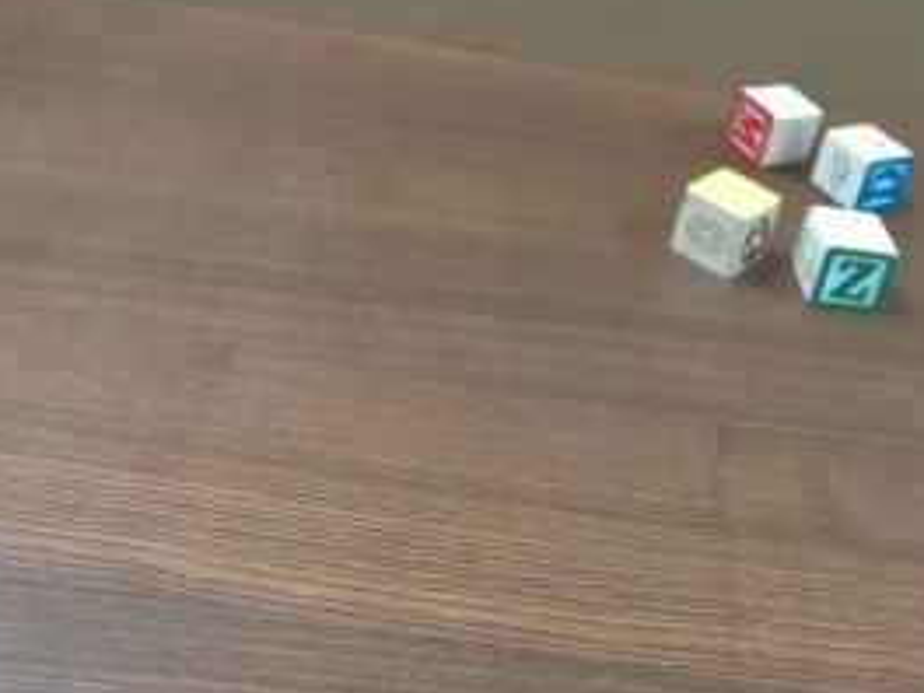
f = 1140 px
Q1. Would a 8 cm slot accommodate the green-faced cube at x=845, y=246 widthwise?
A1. yes

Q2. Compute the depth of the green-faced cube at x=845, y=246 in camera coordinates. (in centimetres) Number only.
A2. 45

